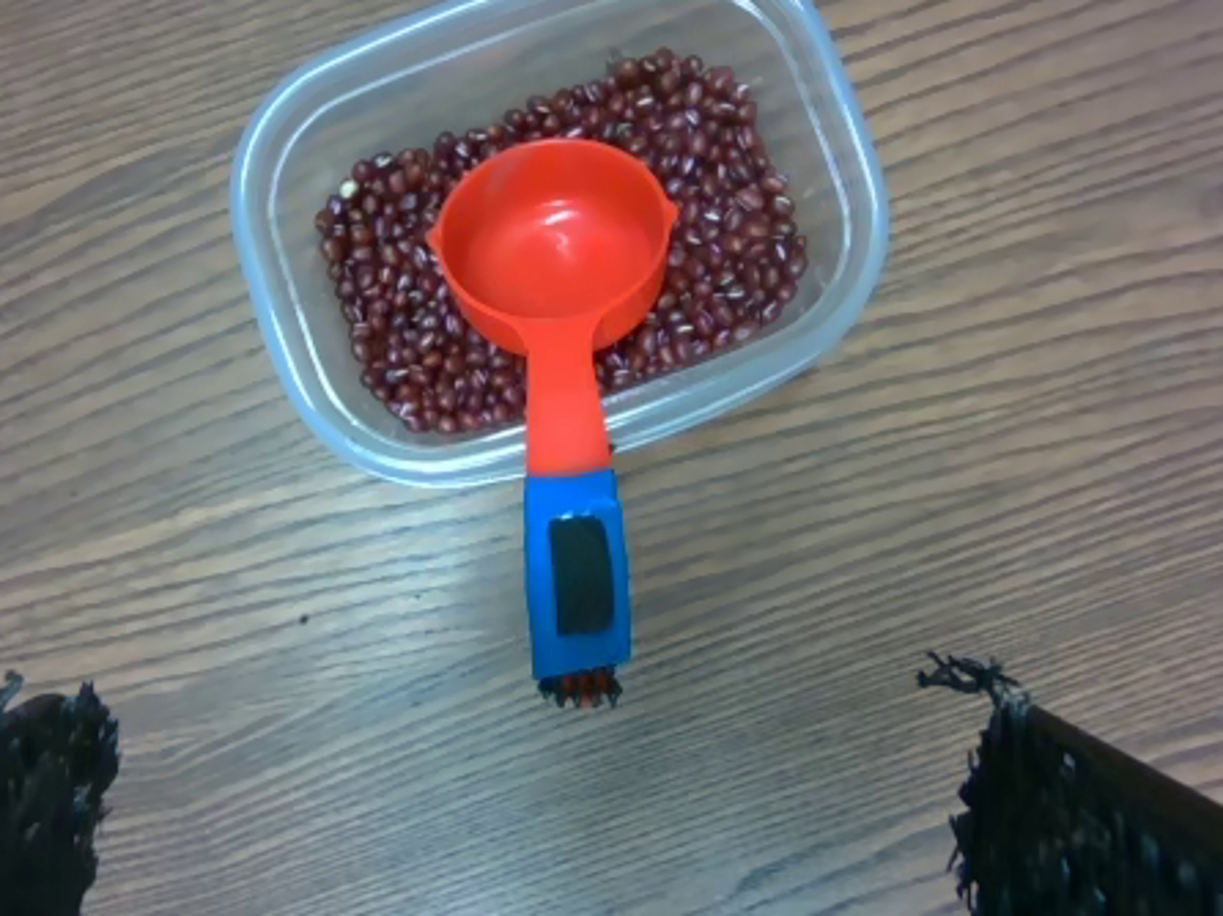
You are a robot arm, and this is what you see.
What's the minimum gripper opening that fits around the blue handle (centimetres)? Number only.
2.2
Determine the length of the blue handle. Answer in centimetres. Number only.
4.3
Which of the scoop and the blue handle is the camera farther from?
scoop
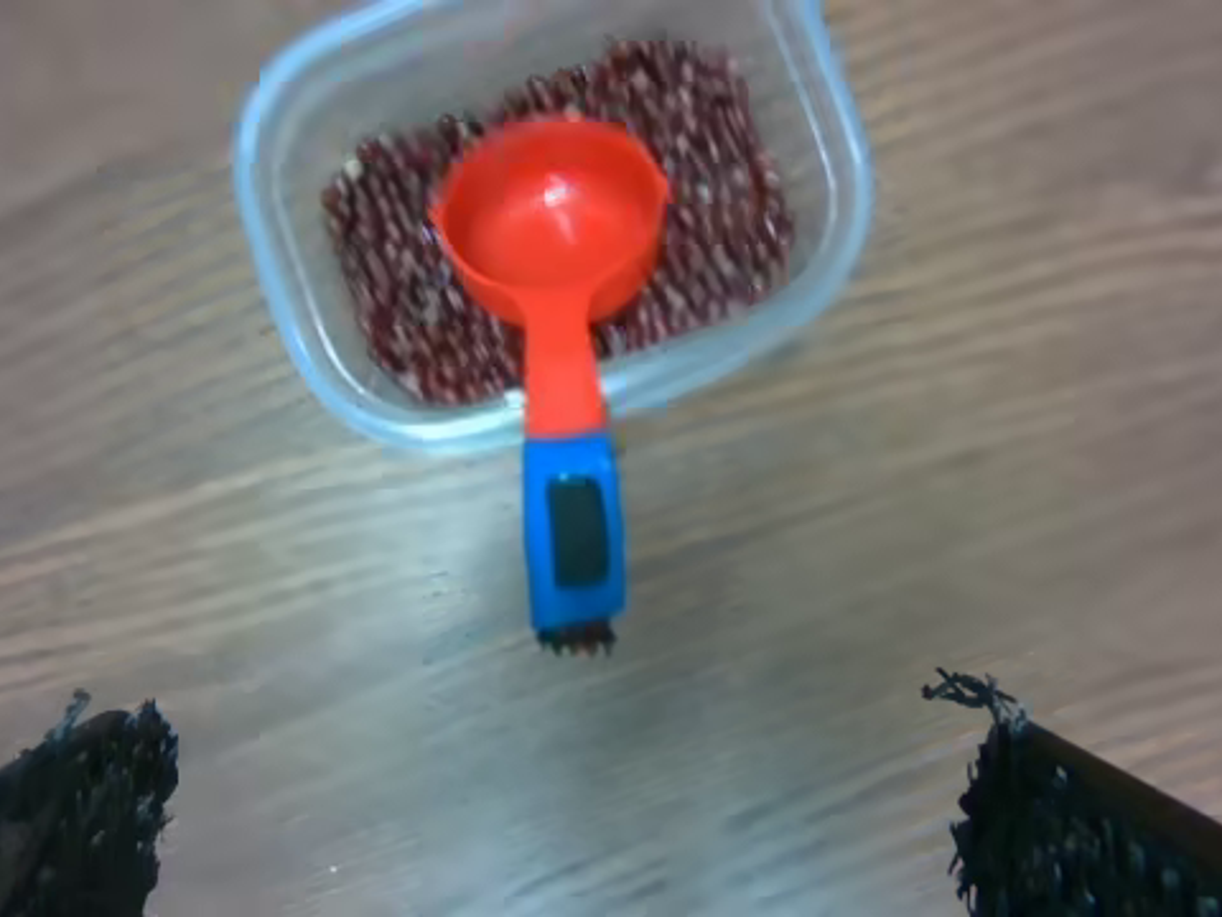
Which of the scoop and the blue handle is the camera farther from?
scoop
